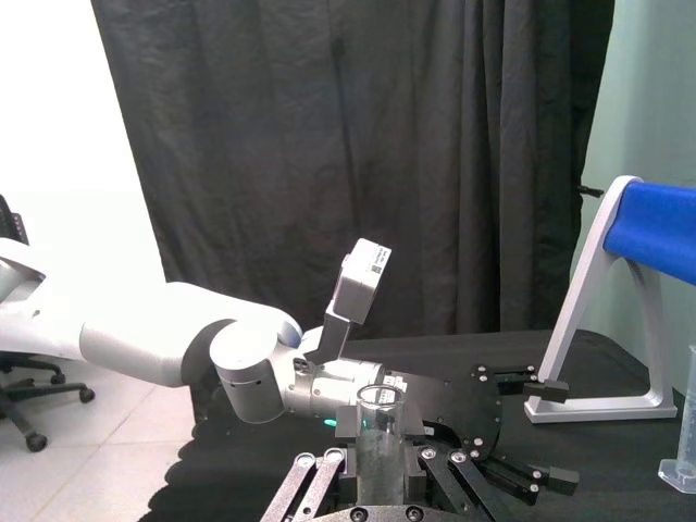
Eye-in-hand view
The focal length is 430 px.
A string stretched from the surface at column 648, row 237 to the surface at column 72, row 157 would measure 2.1 meters.
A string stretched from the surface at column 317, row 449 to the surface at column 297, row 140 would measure 0.9 meters.
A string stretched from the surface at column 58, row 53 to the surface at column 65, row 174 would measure 0.5 meters.
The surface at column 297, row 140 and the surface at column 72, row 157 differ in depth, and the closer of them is the surface at column 297, row 140.
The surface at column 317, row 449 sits 0.5 meters from the camera.
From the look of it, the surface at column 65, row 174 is 1.9 meters from the camera.
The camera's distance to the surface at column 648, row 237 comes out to 0.4 meters.
